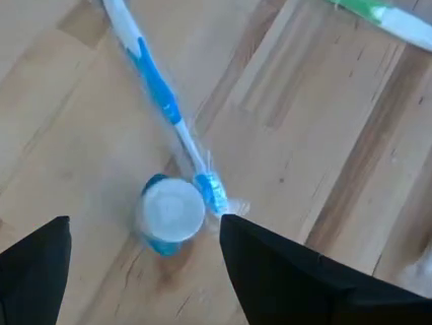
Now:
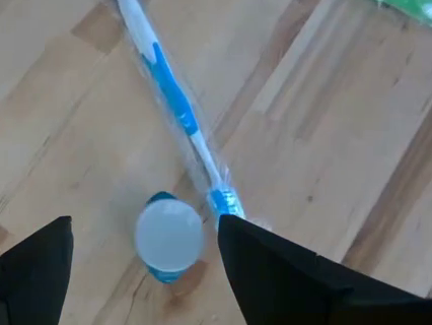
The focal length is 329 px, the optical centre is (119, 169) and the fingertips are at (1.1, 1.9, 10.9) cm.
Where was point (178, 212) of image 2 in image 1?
[183, 191]
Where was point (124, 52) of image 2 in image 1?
[109, 46]
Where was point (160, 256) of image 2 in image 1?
[167, 230]
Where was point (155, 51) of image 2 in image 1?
[140, 45]
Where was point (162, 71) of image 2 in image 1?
[147, 65]
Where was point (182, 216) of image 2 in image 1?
[187, 196]
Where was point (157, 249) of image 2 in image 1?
[163, 223]
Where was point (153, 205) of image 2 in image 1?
[155, 186]
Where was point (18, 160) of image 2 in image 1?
[10, 152]
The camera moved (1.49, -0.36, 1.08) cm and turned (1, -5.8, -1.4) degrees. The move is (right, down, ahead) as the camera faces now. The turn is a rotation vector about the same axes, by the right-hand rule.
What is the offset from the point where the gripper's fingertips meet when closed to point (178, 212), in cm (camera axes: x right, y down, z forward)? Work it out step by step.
In image 1: (183, 191)
Lens distortion: small
Without the rotation = (183, 191) rotated by (-1, 5.8, 1.4) degrees = (218, 199)
Parallax in x = 218 - 178 = 40 px
Pixels from centre = 218 - 119 = 99 px
Depth = (focal length · move right - pixels from centre · move ahead) / parallax = (329 · 1.49 - 99 · 1.08) / 40 = (490.21 - 106.92) / 40 = 383.29 / 40 = 9.6 cm
Right of the camera = (x - centre x) · depth / focal length = (178 - 119) · 9.6 / 329 = 1.7 cm
Down from the camera = (y - centre y) · depth / focal length = (212 - 169) · 9.6 / 329 = 1.3 cm
Offset = (right, down, depth) - fingertips = (1.7, 1.3, 9.6) - (1.1, 1.9, 10.9) = (0.6, -0.6, -1.3) cm
Would the fingertips close on that exact spot? maybe
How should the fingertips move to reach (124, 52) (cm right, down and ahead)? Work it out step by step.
In image 1: (109, 46)
Lens distortion: small
Without the rotation = (109, 46) rotated by (-1, 5.8, 1.4) degrees = (145, 52)
Parallax in x = 145 - 124 = 21 px
Pixels from centre = 145 - 119 = 26 px
Depth = (focal length · move right - pixels from centre · move ahead) / parallax = (329 · 1.49 - 26 · 1.08) / 21 = (490.21 - 28.08) / 21 = 462.13 / 21 = 22.0 cm
Right of the camera = (x - centre x) · depth / focal length = (124 - 119) · 22.0 / 329 = 0.3 cm
Down from the camera = (y - centre y) · depth / focal length = (52 - 169) · 22.0 / 329 = -7.8 cm
Offset = (right, down, depth) - fingertips = (0.3, -7.8, 22.0) - (1.1, 1.9, 10.9) = (-0.8, -9.7, 11.1) cm
Would the fingertips close on that exact spot? no
